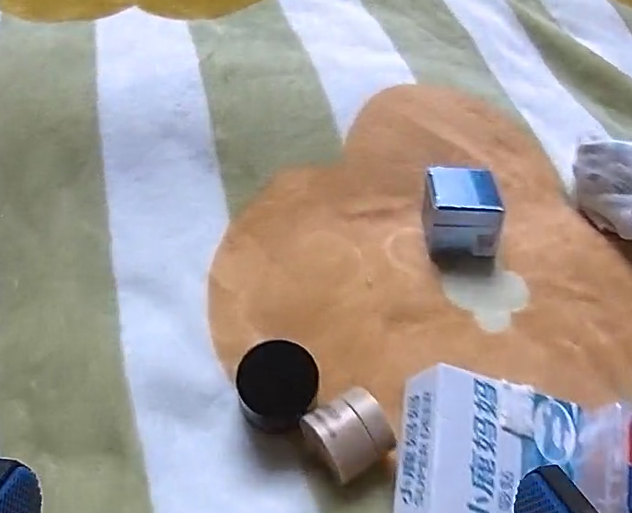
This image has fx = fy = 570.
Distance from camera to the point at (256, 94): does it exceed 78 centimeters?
No.
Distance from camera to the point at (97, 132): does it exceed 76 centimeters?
No.
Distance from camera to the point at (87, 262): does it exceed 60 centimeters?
No.
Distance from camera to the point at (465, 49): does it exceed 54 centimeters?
No.
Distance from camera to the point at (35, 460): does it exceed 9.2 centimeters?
Yes.
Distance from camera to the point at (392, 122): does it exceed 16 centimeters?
Yes.
